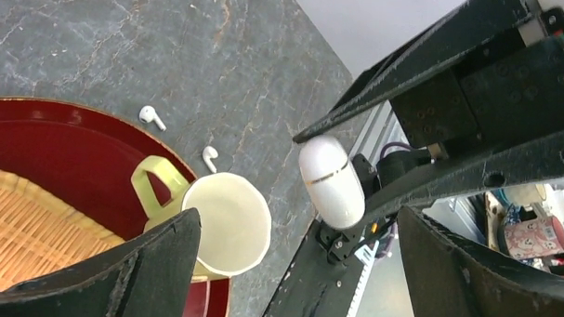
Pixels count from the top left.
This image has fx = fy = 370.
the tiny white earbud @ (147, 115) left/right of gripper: left
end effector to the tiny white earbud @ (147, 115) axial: 20.9 cm
